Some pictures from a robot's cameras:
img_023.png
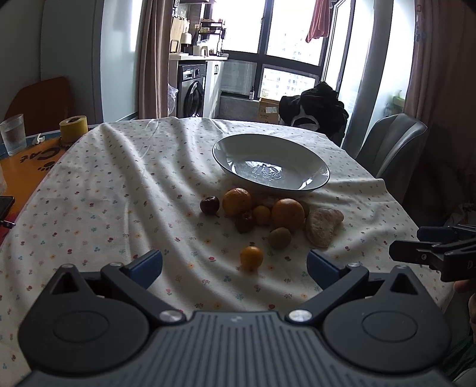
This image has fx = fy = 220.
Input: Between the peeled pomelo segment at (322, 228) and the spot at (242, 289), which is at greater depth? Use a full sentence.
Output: Seen from the camera, of the peeled pomelo segment at (322, 228) and the spot at (242, 289) the further one is the peeled pomelo segment at (322, 228).
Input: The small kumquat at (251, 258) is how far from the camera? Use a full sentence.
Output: The depth of the small kumquat at (251, 258) is 22.4cm.
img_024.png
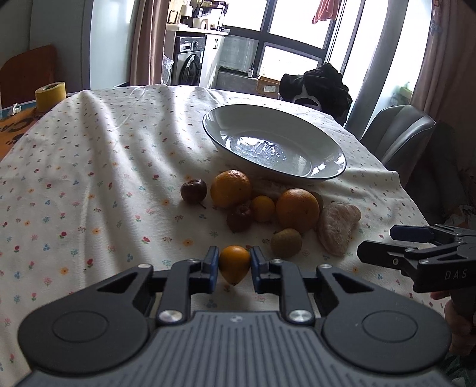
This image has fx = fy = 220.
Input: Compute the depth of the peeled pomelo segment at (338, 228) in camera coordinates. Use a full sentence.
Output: In camera coordinates, the peeled pomelo segment at (338, 228) has a depth of 20.8cm.
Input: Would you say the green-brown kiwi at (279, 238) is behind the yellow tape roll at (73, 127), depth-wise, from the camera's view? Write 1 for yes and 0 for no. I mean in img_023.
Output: 0
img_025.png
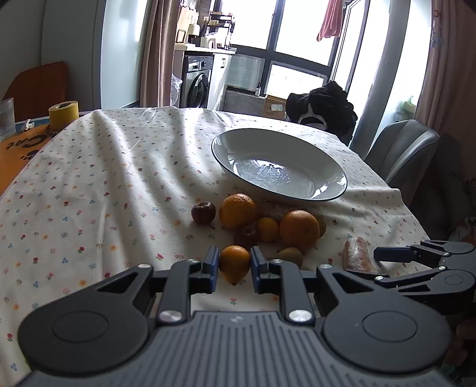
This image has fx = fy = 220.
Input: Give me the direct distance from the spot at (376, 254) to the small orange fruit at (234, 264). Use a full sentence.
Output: Measured in 3D, the distance from the spot at (376, 254) to the small orange fruit at (234, 264) is 20.4cm.
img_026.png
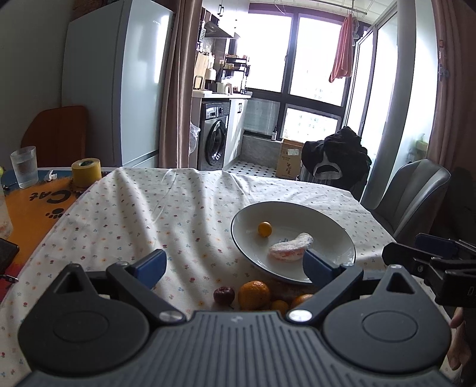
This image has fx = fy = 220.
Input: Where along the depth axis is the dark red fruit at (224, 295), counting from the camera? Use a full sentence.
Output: The scene depth at the dark red fruit at (224, 295) is 24.2cm.
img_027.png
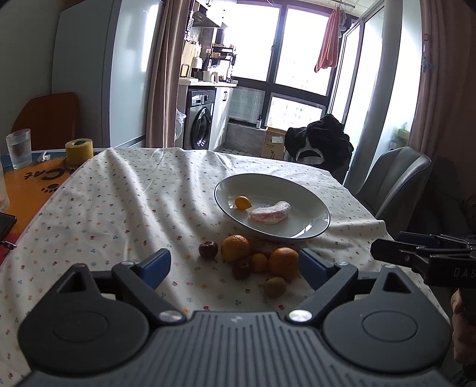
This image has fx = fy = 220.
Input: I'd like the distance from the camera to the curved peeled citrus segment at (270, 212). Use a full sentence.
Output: The curved peeled citrus segment at (270, 212) appears at a camera distance of 36.8cm.
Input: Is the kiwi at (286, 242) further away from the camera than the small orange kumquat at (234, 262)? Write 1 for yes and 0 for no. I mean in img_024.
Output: 1
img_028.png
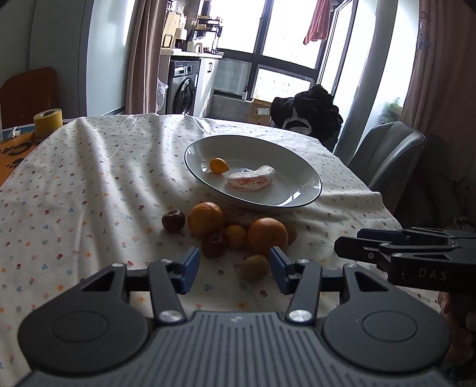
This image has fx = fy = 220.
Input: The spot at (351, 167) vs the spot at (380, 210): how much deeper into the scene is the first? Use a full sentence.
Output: The camera's distance to the spot at (351, 167) is greater than its distance to the spot at (380, 210) by 88.1cm.
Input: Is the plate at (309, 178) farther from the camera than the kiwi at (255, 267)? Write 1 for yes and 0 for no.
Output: 1
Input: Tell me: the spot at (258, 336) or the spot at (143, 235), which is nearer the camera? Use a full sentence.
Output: Looking at the spot at (258, 336) and the spot at (143, 235), what sits nearer the lens is the spot at (258, 336).
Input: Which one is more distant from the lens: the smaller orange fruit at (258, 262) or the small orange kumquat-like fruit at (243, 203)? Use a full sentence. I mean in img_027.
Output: Of the smaller orange fruit at (258, 262) and the small orange kumquat-like fruit at (243, 203), the camera is farther from the small orange kumquat-like fruit.
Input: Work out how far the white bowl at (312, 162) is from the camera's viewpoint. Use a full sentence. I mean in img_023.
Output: Looking through the camera, the white bowl at (312, 162) is about 40.6cm away.
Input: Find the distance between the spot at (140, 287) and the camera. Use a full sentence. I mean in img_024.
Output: Along the camera's viewing axis, the spot at (140, 287) is 7.2cm out.
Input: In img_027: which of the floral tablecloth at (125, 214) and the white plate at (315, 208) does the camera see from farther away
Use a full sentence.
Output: Between the floral tablecloth at (125, 214) and the white plate at (315, 208), the one lying at greater depth is the white plate.
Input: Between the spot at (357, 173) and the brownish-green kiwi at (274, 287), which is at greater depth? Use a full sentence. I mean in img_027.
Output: Checking the spot at (357, 173) against the brownish-green kiwi at (274, 287), the farther from the camera turns out to be the spot at (357, 173).
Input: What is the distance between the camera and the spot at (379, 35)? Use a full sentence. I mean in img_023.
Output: Along the camera's viewing axis, the spot at (379, 35) is 85.1cm out.
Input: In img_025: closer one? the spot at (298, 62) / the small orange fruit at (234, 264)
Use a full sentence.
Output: Measured from the camera, the closer of the spot at (298, 62) and the small orange fruit at (234, 264) is the small orange fruit at (234, 264).
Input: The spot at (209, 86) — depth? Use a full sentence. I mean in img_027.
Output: The camera is separated from the spot at (209, 86) by 191.8cm.
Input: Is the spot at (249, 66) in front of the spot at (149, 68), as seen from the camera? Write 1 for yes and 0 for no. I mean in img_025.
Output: 0
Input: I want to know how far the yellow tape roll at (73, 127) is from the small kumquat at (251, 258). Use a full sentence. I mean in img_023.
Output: In the real scene, the yellow tape roll at (73, 127) and the small kumquat at (251, 258) are separated by 52.4cm, point to point.
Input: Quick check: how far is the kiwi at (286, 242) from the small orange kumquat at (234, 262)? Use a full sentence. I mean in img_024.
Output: A straight line from the kiwi at (286, 242) to the small orange kumquat at (234, 262) would be 7.0cm long.
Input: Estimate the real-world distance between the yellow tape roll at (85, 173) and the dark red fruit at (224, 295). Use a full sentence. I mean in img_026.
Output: The vector from the yellow tape roll at (85, 173) to the dark red fruit at (224, 295) has a length of 43.5cm.
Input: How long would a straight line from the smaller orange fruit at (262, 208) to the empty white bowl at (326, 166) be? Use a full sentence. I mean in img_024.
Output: A straight line from the smaller orange fruit at (262, 208) to the empty white bowl at (326, 166) would be 14.8cm long.
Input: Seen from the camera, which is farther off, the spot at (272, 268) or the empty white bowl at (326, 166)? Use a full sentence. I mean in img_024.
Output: Comparing the spot at (272, 268) with the empty white bowl at (326, 166), the object at greater depth is the empty white bowl at (326, 166).
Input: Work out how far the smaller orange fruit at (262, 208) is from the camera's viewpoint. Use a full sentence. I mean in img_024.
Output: The depth of the smaller orange fruit at (262, 208) is 20.5cm.
